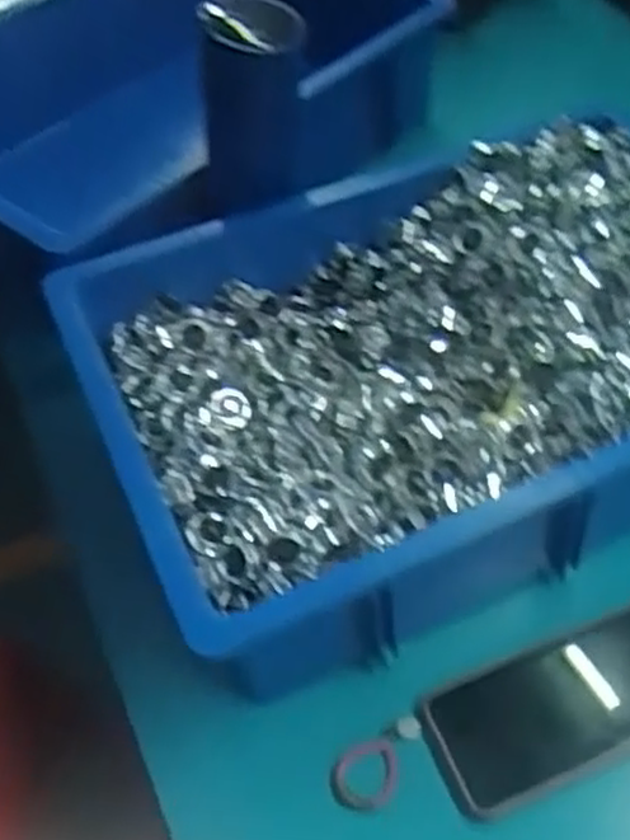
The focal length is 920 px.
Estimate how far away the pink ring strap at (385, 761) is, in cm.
51.8
